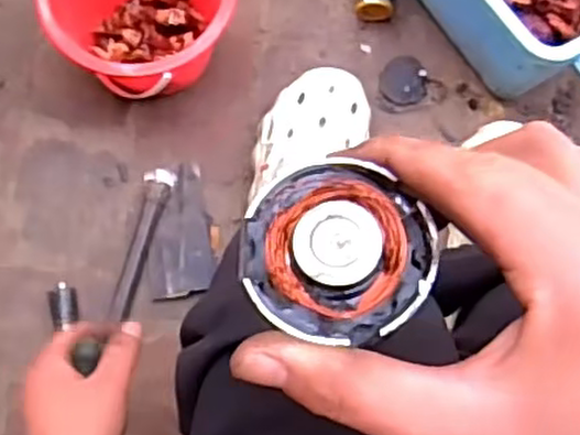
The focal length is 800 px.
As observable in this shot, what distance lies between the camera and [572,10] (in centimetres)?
81.2

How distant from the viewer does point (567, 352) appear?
0.19m

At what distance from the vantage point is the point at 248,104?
851 millimetres

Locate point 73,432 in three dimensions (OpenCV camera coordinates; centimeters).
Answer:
(-12.5, 12.5, 47.7)

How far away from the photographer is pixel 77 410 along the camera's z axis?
0.49 meters

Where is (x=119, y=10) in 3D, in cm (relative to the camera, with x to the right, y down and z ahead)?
(-17.4, -21.4, 83.3)

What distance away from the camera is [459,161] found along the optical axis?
210 mm

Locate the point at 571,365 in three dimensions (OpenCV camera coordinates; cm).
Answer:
(6.8, 3.5, 19.0)

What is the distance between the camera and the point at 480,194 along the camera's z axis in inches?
8.00

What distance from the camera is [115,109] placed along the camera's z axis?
0.85 m

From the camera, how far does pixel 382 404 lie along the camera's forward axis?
0.20 m

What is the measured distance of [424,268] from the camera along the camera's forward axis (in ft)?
0.70
